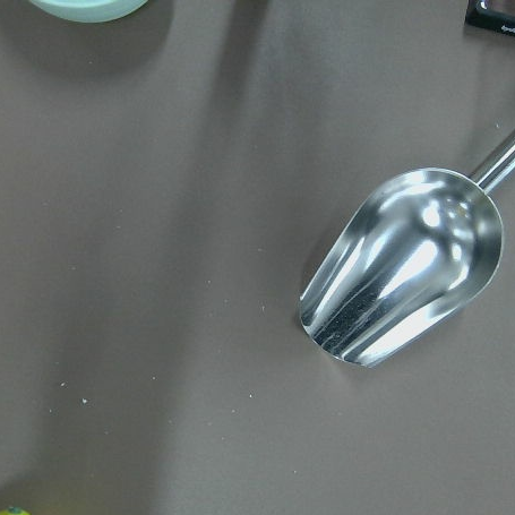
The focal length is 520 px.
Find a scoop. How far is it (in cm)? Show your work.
Position in the image: (418, 251)
Endpoints: (418, 170), (490, 278)
Apparent size = sqrt((490 - 418)^2 + (278 - 170)^2) = 130 px
Actual size ≈ 8.7 cm
Depth = focal length * actual size / apparent size = 520 * 8.7 / 130 = 34.8 cm
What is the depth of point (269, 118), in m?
0.389
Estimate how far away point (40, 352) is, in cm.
37.2
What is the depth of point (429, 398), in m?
0.373
